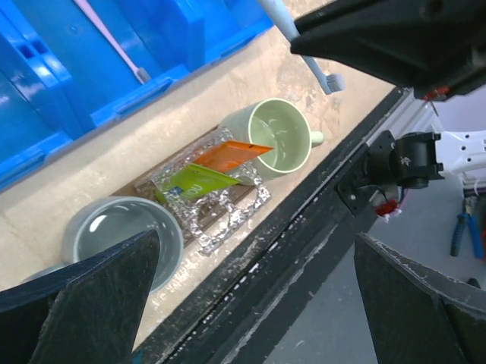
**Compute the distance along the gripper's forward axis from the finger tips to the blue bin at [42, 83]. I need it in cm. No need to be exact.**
15

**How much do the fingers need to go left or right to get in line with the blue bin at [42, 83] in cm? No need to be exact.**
left: 18

